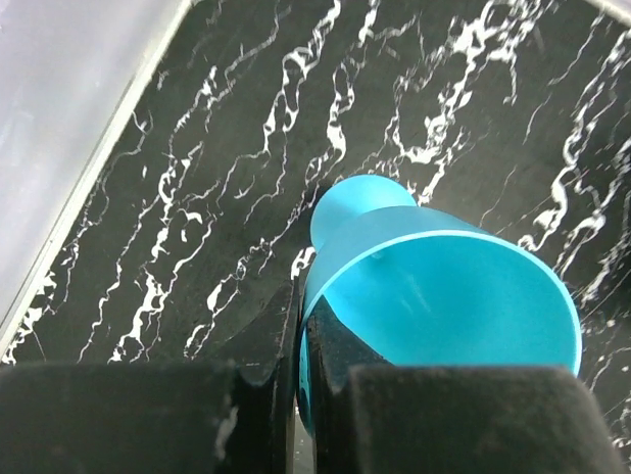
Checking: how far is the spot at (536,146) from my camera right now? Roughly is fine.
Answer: 38 centimetres
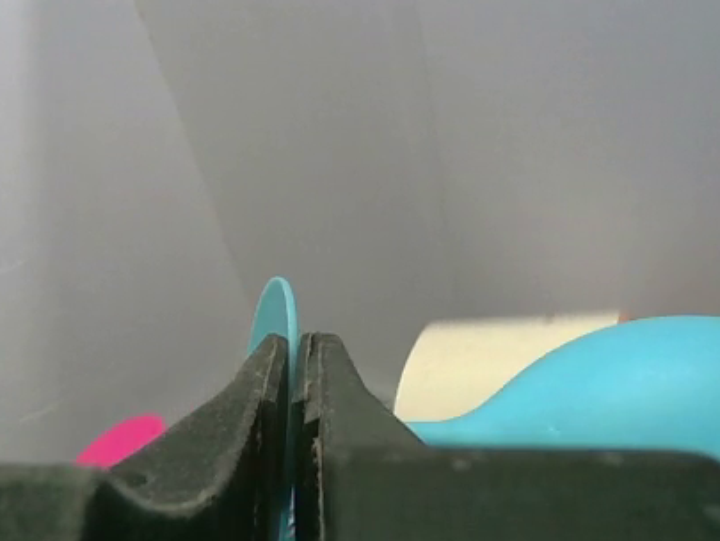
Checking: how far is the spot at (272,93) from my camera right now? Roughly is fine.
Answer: 84 centimetres
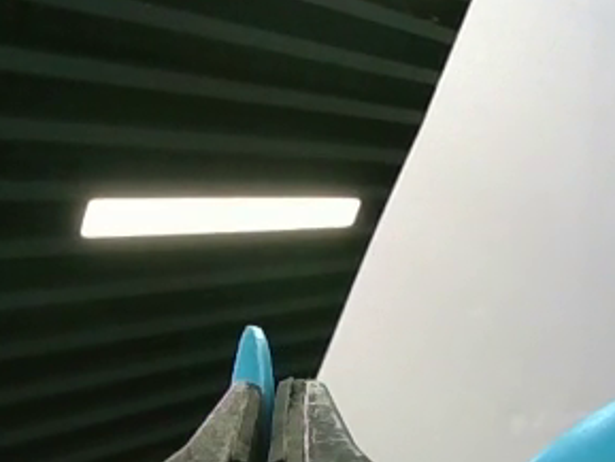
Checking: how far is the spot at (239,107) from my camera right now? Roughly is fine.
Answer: 249 centimetres
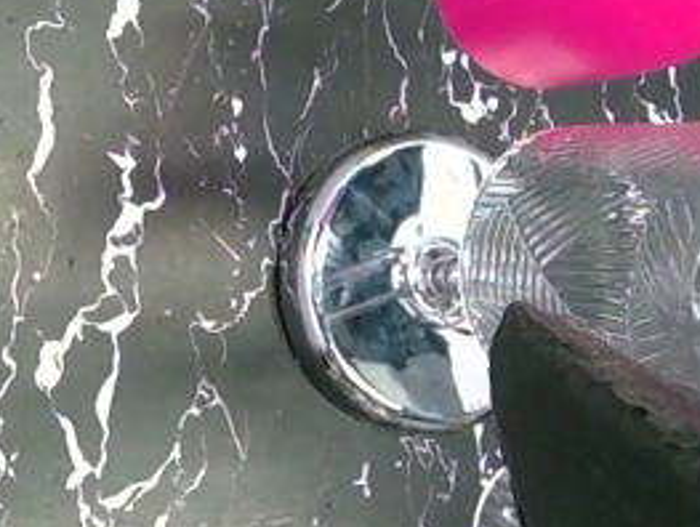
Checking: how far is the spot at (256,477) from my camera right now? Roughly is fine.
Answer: 48 centimetres
